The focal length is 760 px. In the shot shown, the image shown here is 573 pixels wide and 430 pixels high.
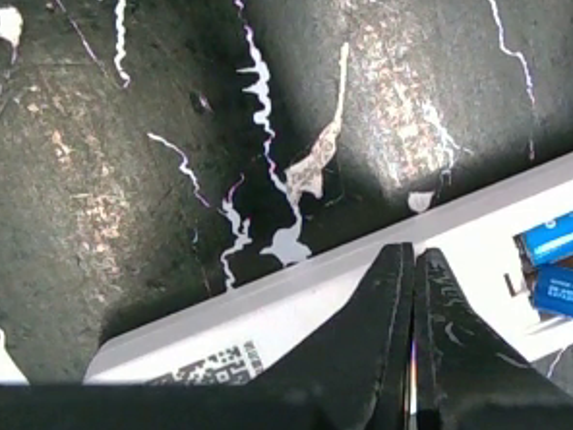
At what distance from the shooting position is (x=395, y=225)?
0.167 m

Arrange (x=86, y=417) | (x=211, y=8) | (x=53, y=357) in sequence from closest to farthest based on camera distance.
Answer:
(x=86, y=417) < (x=211, y=8) < (x=53, y=357)

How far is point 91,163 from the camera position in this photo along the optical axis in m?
0.161

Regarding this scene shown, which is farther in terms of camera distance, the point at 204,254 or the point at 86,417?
the point at 204,254

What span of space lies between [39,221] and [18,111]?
23mm

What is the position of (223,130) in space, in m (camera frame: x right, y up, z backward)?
(-0.013, 0.018, -0.161)

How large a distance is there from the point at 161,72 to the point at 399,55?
4.9 centimetres

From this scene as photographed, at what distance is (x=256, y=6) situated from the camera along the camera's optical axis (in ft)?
0.504

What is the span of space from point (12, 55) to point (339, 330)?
93mm

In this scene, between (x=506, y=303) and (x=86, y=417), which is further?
(x=506, y=303)

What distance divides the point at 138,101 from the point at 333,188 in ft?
0.145

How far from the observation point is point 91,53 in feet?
0.508

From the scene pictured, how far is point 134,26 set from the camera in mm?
154

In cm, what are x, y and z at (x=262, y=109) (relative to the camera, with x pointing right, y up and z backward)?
(-0.5, 2.2, -16.0)

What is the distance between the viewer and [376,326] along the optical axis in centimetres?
10.0

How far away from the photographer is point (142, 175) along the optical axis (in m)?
0.163

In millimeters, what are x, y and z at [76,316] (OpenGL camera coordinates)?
(-44, -21, -171)

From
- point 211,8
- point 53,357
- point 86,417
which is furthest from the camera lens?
point 53,357

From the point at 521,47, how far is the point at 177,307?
0.311 feet

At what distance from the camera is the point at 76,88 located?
0.514 ft

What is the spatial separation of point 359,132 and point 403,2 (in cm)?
2.9

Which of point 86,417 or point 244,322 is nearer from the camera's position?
point 86,417

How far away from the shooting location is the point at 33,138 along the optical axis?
6.27 inches
